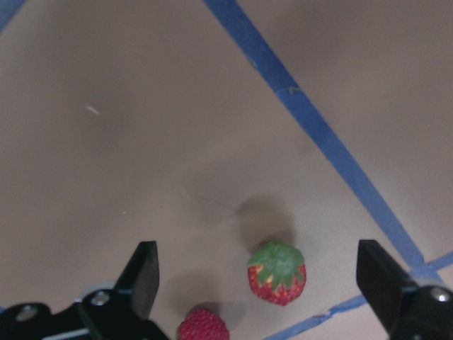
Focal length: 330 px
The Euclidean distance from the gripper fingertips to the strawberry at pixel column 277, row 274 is 2.2 cm.
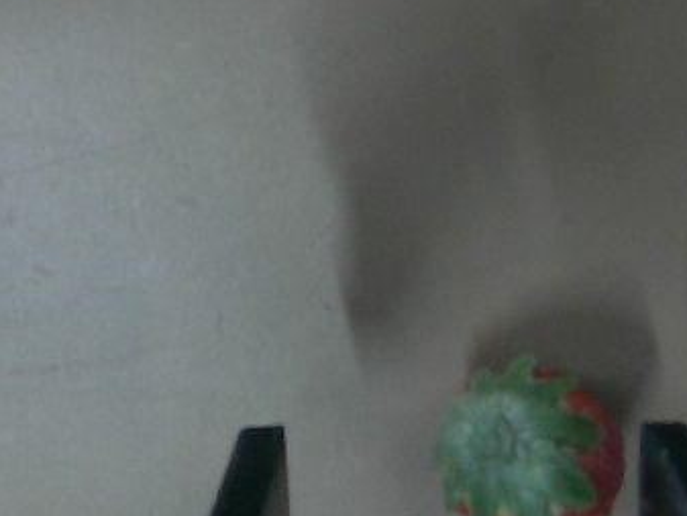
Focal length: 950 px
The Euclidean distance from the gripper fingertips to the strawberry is 1.4 cm.
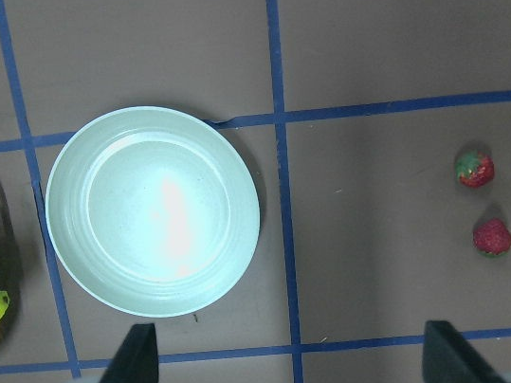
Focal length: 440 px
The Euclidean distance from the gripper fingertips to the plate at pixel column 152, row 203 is 29.2 cm.
